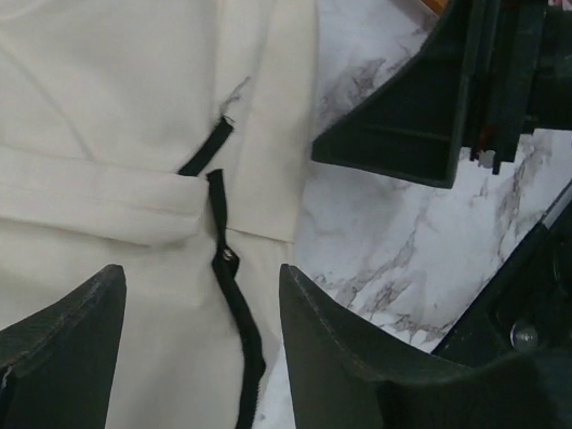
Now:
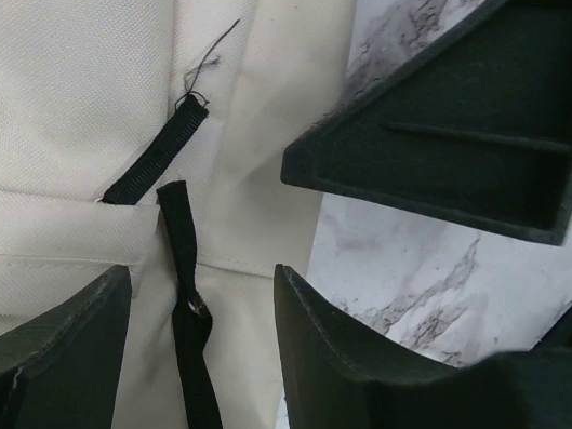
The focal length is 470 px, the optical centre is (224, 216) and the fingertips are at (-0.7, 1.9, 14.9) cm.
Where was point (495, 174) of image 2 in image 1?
[417, 153]
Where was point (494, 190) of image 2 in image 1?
[417, 161]
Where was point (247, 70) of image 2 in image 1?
[253, 107]
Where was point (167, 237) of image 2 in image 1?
[211, 207]
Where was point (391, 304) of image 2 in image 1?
[356, 276]
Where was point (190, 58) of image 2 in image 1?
[222, 96]
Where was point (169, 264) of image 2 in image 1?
[212, 221]
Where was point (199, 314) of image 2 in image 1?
[230, 260]
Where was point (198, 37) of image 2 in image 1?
[226, 85]
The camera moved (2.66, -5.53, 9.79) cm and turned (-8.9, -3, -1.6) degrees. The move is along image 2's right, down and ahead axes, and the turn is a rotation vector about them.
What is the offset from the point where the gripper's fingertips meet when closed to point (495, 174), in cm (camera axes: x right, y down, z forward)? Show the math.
Same point in image 1: (417, 153)
Lens distortion: small
Corrected for the turn = (417, 153) rotated by (8.9, 3, 1.6) degrees = (456, 80)
Parallax in y = 80 - 174 = -94 px
Pixels from centre = 80 - 216 = -136 px
Depth = (focal length · move down - pixels from centre · move ahead) / parallax = (470 · (-5.53) - (-136) · 9.79) / (-94) = (-2599.1 - (-1331.44)) / (-94) = -1267.66 / (-94) = 13.5 cm
Right of the camera = (x - centre x) · depth / focal length = (495 - 224) · 13.5 / 470 = 7.8 cm
Down from the camera = (y - centre y) · depth / focal length = (174 - 216) · 13.5 / 470 = -1.2 cm
Offset = (right, down, depth) - fingertips = (7.8, -1.2, 13.5) - (-0.7, 1.9, 14.9) = (8.5, -3.1, -1.4) cm
Between the fingers? no
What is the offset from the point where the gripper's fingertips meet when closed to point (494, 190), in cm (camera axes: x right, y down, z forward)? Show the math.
Same point in image 1: (417, 161)
Lens distortion: small
Corrected for the turn = (417, 161) rotated by (8.9, 3, 1.6) degrees = (456, 89)
Parallax in y = 89 - 190 = -101 px
Pixels from centre = 89 - 216 = -127 px
Depth = (focal length · move down - pixels from centre · move ahead) / parallax = (470 · (-5.53) - (-127) · 9.79) / (-101) = (-2599.1 - (-1243.33)) / (-101) = -1355.77 / (-101) = 13.4 cm
Right of the camera = (x - centre x) · depth / focal length = (494 - 224) · 13.4 / 470 = 7.7 cm
Down from the camera = (y - centre y) · depth / focal length = (190 - 216) · 13.4 / 470 = -0.7 cm
Offset = (right, down, depth) - fingertips = (7.7, -0.7, 13.4) - (-0.7, 1.9, 14.9) = (8.4, -2.6, -1.5) cm
Between the fingers? no
